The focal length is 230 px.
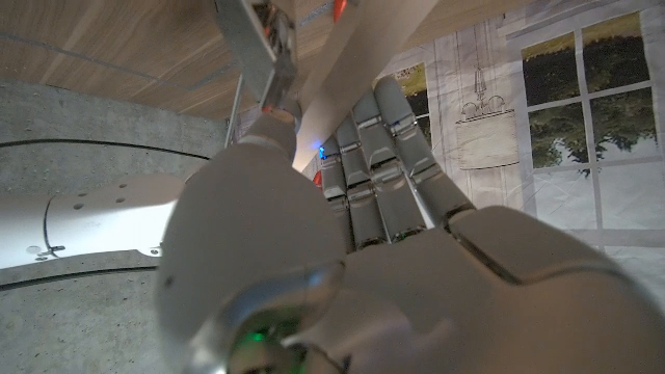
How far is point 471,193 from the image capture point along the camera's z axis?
0.555m

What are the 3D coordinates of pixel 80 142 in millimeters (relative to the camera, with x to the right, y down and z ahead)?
(-713, -132, 668)

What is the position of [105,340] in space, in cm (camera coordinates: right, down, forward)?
(-65.8, 40.2, 68.6)

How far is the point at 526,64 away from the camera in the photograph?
1.635 feet

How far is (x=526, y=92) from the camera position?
1.631 ft

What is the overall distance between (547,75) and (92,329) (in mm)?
1286

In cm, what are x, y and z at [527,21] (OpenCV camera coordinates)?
(43.1, -34.0, 49.9)

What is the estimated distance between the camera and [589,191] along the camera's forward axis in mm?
448

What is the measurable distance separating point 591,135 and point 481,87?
21.6 centimetres

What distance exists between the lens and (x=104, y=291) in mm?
690

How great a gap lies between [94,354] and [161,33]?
2.695 ft

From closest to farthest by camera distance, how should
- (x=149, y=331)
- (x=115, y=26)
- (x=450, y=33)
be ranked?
1. (x=115, y=26)
2. (x=450, y=33)
3. (x=149, y=331)

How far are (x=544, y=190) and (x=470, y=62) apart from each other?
31.0 centimetres

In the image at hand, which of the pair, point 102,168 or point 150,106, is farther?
point 150,106

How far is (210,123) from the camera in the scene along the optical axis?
102.3cm

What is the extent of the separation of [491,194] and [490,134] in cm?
12.7

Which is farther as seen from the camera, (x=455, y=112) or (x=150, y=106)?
(x=150, y=106)

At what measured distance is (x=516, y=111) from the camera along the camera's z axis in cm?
50.5

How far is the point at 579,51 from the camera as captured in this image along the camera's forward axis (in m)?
0.458

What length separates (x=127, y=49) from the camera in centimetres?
51.4

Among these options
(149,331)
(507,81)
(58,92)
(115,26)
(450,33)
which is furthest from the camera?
(149,331)

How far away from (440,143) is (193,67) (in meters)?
0.663

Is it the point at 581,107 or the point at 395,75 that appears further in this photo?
the point at 395,75
